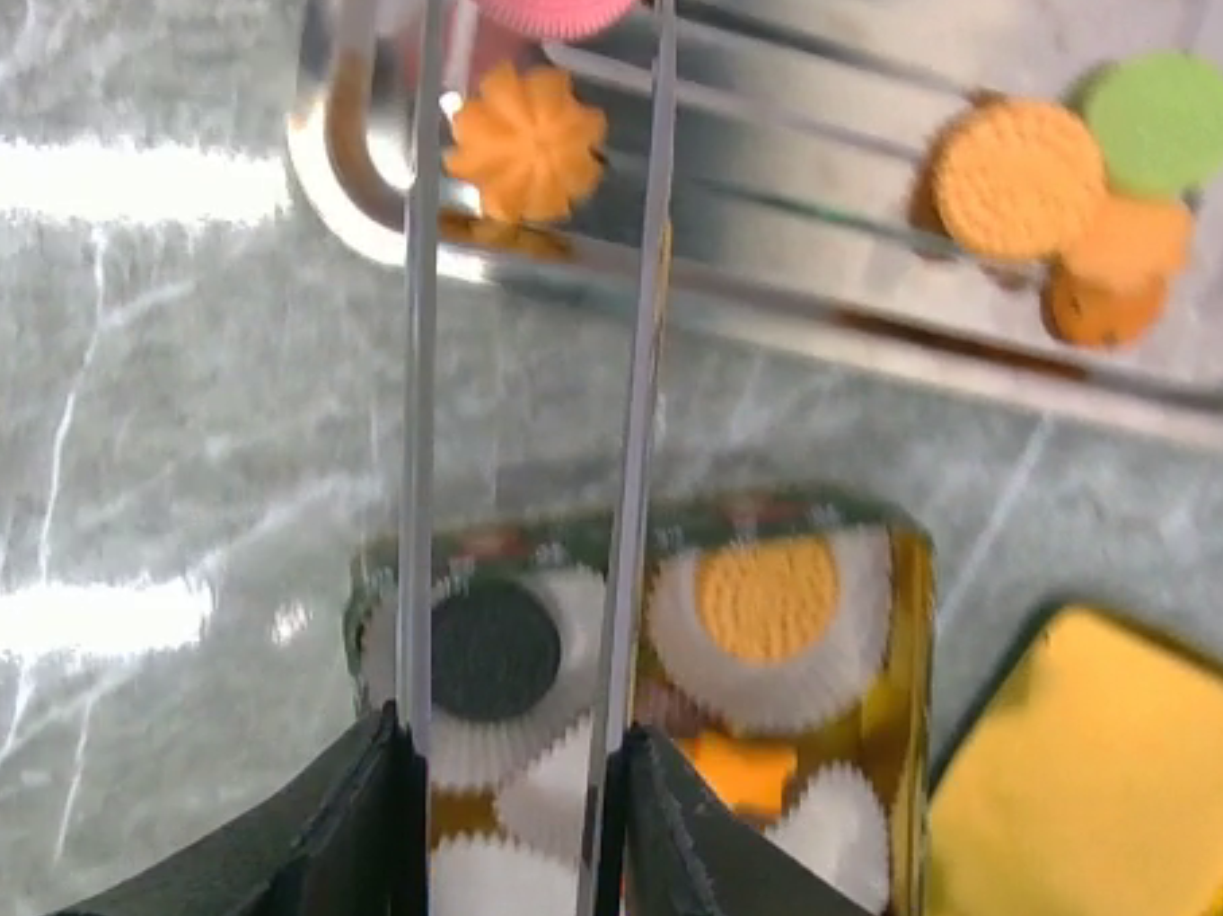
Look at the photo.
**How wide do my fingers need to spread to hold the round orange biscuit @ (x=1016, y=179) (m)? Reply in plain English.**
I'd put it at 0.048 m.

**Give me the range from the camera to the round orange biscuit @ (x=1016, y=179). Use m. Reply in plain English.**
Looks like 0.308 m.

